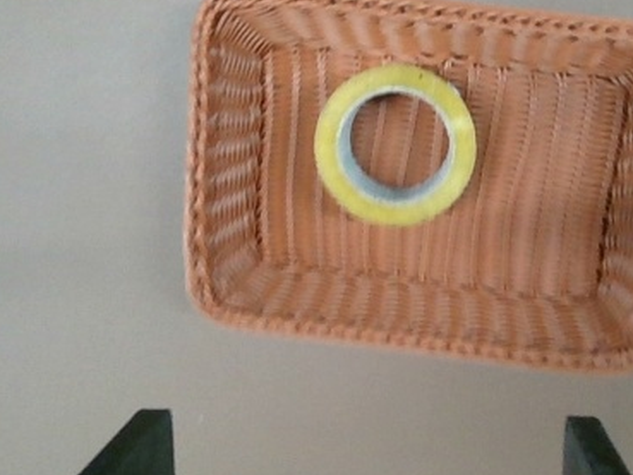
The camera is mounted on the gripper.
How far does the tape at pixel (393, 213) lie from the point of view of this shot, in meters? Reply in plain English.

Relative to the camera, the tape at pixel (393, 213) sits at a depth of 0.468 meters.

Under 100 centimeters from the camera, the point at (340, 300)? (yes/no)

Yes.

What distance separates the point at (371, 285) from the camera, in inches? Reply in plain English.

In this image, the depth of the point at (371, 285) is roughly 20.7 inches.

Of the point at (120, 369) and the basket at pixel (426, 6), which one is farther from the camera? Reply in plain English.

Measured from the camera, the farther of the basket at pixel (426, 6) and the point at (120, 369) is the point at (120, 369).

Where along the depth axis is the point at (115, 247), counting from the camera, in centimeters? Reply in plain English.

The distance between the lens and the point at (115, 247) is 57.0 centimeters.

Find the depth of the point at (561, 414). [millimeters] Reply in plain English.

The camera is separated from the point at (561, 414) by 525 millimeters.

